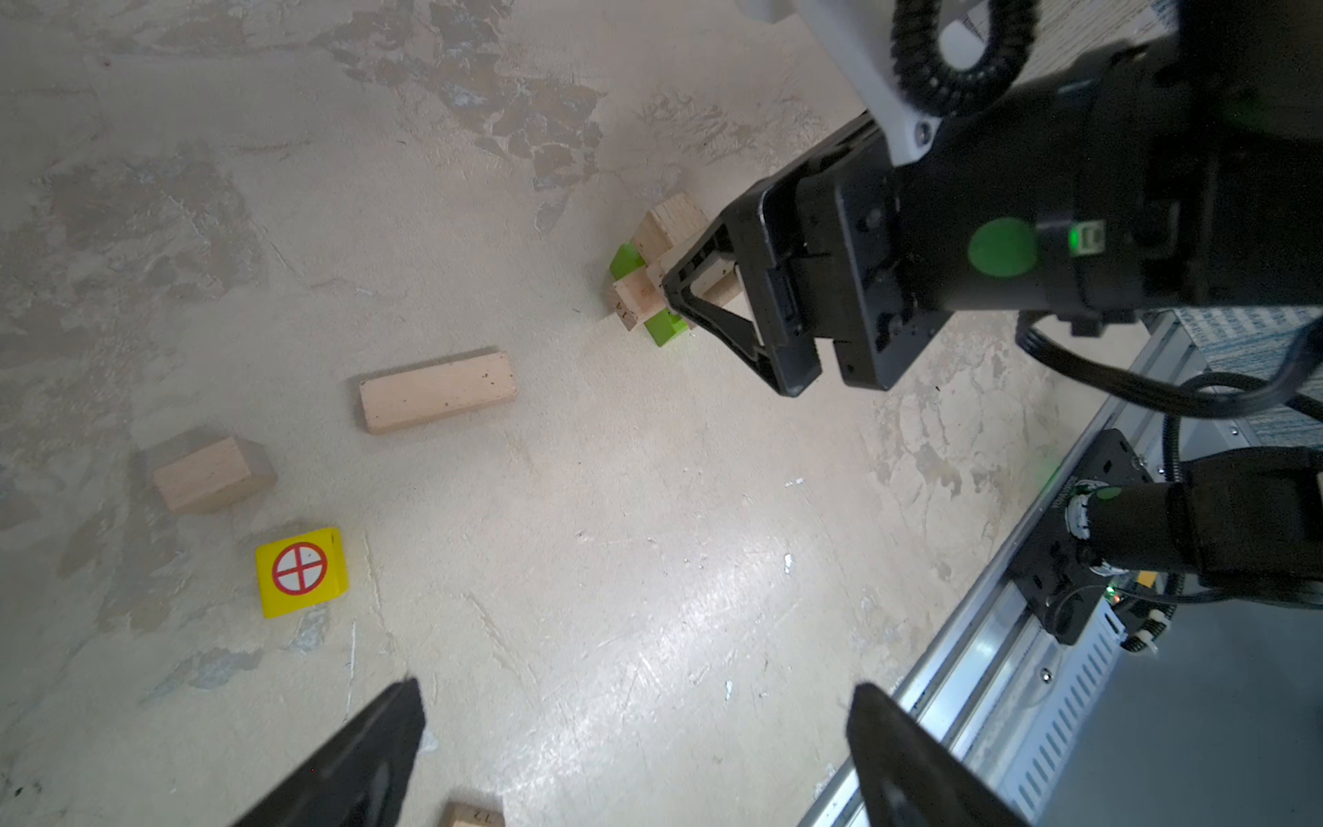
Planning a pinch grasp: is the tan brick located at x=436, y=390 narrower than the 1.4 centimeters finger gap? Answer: no
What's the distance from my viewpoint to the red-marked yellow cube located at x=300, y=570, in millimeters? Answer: 206 millimeters
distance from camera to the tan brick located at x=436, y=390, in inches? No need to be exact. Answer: 10 inches
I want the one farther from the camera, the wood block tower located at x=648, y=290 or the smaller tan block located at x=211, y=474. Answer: the wood block tower
